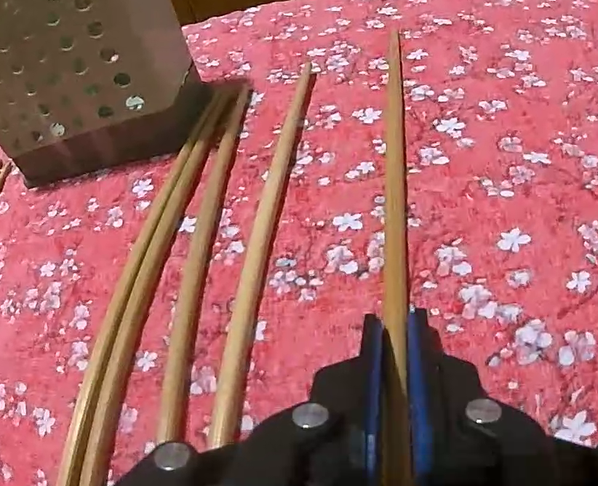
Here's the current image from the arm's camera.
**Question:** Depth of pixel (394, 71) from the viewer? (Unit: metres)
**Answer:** 0.212 metres

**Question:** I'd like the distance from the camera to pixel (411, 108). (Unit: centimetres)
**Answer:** 19.3 centimetres

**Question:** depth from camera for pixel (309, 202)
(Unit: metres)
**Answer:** 0.172 metres

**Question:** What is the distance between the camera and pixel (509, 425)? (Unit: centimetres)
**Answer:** 7.1 centimetres

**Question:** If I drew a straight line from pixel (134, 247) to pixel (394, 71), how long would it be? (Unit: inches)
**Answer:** 5.9 inches

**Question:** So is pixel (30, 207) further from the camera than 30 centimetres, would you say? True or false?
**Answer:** false

